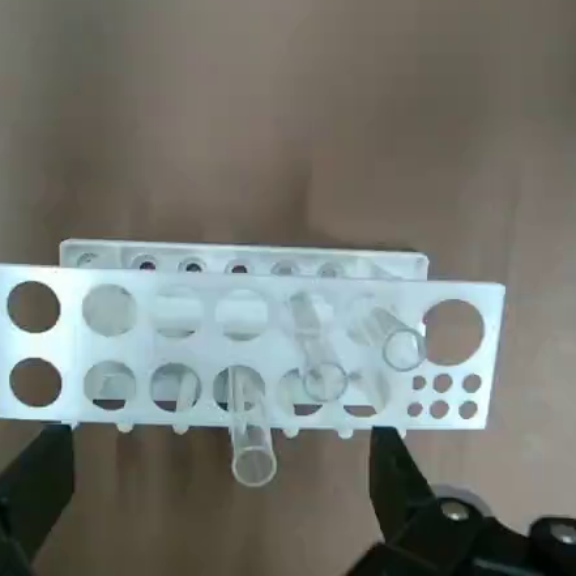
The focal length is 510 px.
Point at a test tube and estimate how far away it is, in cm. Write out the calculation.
Position in the image: (244, 413)
Endpoints: (230, 428), (268, 425)
Size in pixels = sqrt((268 - 230)^2 + (428 - 425)^2) = 38 px
True size ≈ 1.5 cm
Depth = focal length * true size / size in pixels = 510 * 1.5 / 38 = 20.1 cm
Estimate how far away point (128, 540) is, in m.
0.341
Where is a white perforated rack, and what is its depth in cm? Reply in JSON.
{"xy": [163, 341], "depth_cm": 21.4}
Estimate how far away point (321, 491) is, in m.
0.340
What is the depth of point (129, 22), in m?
0.282
